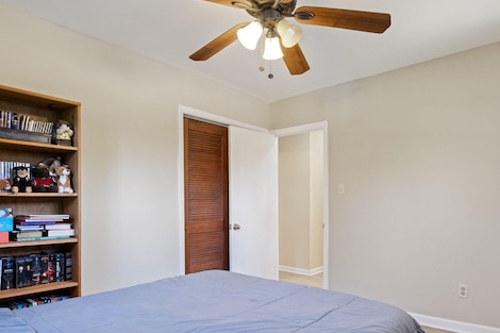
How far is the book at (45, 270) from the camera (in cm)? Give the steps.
Edges: (45, 253), (45, 283)
Real size ≈ 20.4 cm
Size in the image = 283 - 253 = 30 px
Focal length ≈ 330 px
Depth = focal length × real size / size in the image = 330 × 20.4 / 30 = 224.4 cm
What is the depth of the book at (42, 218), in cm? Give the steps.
Edges: (14, 218), (70, 218)
Real size ≈ 37.8 cm
Size in the image = 70 - 14 = 56 px
Depth = focal length × real size / size in the image = 330 × 37.8 / 56 = 222.7 cm
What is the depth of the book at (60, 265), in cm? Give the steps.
Edges: (60, 252), (59, 281)
Real size ≈ 20.5 cm
Size in the image = √((60 - 59)² + (281 - 252)²) = 29 px
Depth = focal length × real size / size in the image = 330 × 20.5 / 29 = 233.3 cm
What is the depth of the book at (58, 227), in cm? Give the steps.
Edges: (44, 227), (72, 225)
Real size ≈ 19.3 cm
Size in the image = √((72 - 44)² + (227 - 225)²) = 28 px
Depth = focal length × real size / size in the image = 330 × 19.3 / 28 = 227.5 cm
